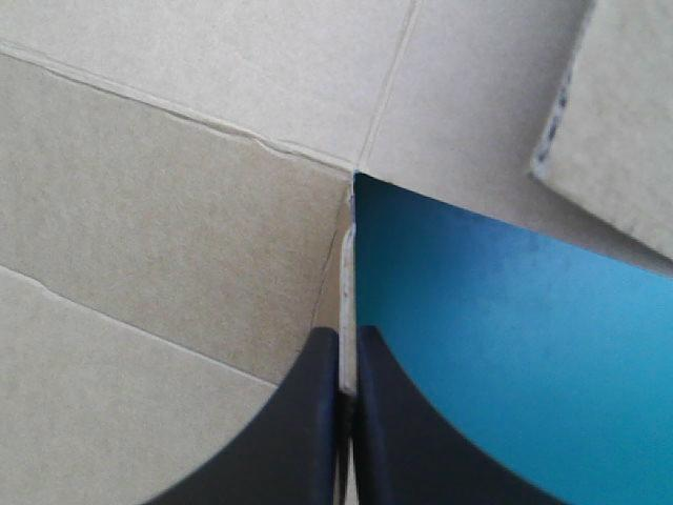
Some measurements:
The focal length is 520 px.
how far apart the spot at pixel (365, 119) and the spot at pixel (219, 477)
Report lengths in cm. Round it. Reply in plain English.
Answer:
Looks like 17 centimetres.
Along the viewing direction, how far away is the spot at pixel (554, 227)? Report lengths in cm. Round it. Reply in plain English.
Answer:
Around 21 centimetres.
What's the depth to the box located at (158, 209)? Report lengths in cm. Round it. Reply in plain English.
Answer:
Maybe 23 centimetres.
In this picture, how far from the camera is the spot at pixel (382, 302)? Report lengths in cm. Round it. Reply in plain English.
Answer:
Roughly 22 centimetres.
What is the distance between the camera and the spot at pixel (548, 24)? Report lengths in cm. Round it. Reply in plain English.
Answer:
About 20 centimetres from the camera.
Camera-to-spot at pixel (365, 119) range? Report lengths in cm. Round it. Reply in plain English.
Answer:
I'd estimate 21 centimetres.
